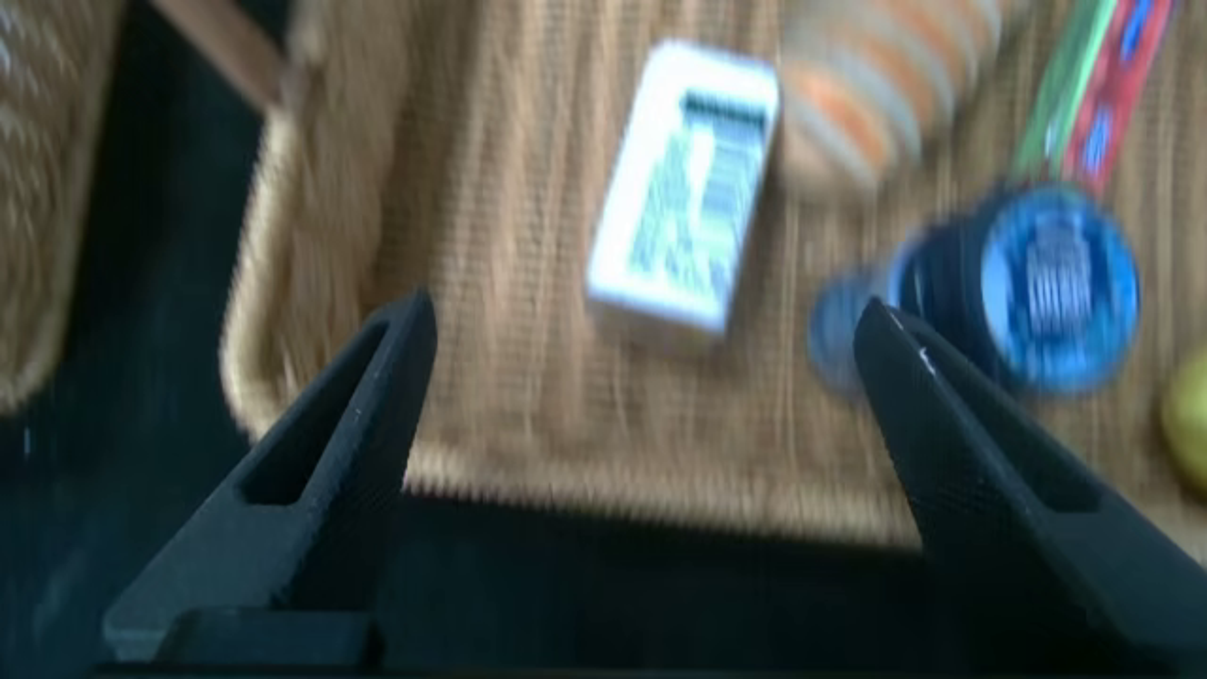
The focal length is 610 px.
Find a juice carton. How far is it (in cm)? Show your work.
Pixel: (683, 189)
Edges: (615, 167), (754, 204)
Apparent size = √((754 - 615)² + (204 - 167)²) = 144 px
Actual size ≈ 4.1 cm
Depth = focal length × actual size / apparent size = 610 × 4.1 / 144 = 17.4 cm
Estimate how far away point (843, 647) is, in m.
0.206
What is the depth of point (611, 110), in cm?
22.7
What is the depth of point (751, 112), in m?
0.180
